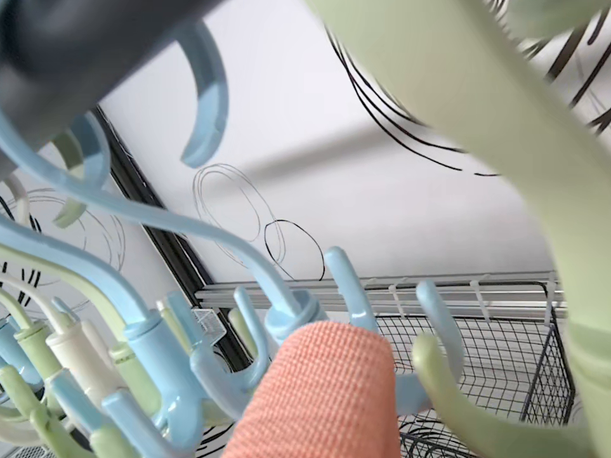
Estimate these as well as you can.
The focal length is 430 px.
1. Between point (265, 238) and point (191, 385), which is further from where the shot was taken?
point (265, 238)
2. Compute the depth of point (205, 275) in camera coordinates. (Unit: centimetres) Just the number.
88.3
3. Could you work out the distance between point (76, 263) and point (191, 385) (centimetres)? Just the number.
4.9
